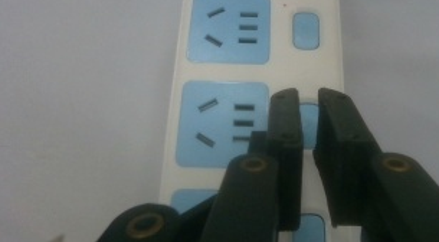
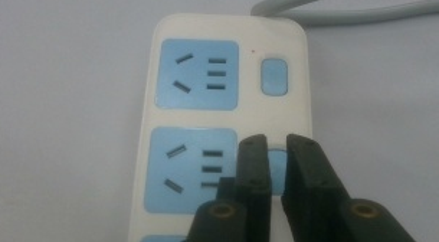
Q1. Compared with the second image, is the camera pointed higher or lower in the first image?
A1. lower

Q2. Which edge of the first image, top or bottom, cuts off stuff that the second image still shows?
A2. top

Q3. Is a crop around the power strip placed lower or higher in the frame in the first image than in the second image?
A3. higher

